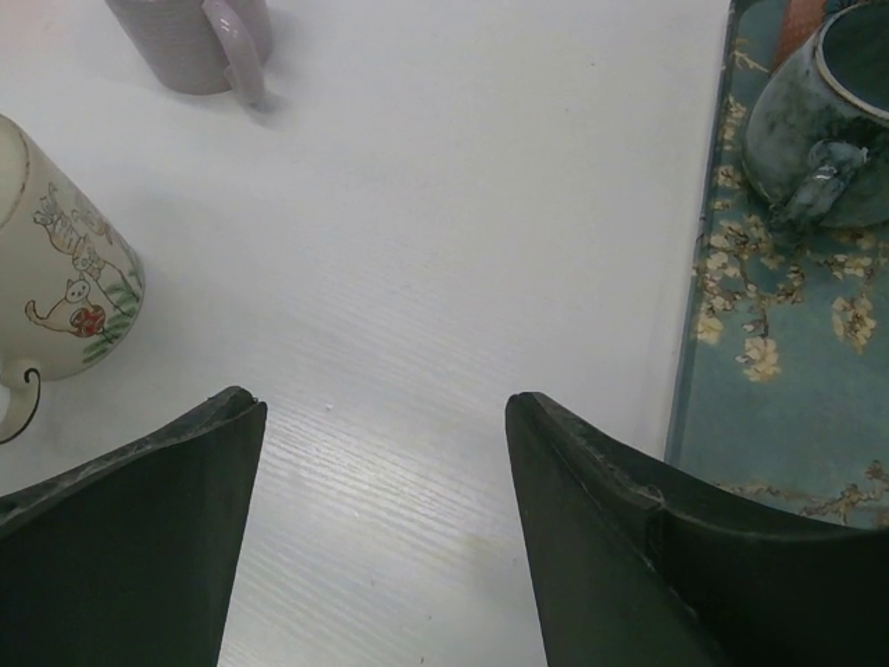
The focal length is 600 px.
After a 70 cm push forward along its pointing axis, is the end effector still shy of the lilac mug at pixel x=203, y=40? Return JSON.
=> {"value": false}
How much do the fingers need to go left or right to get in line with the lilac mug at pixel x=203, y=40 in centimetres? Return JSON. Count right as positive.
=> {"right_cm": -11.8}
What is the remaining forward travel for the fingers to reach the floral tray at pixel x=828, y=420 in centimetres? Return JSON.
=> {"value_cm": 7.2}
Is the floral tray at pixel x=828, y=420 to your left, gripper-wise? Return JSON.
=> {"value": false}
